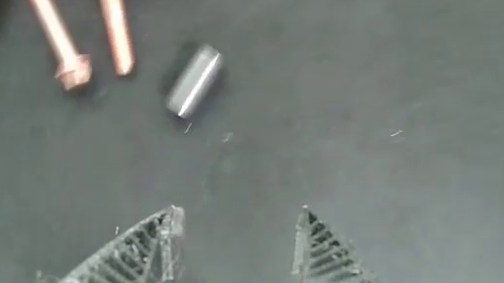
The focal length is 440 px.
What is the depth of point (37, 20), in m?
0.244
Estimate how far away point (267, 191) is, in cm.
25.1
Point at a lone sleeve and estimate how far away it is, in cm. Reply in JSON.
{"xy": [193, 78], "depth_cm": 23.0}
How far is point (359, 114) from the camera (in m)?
0.244
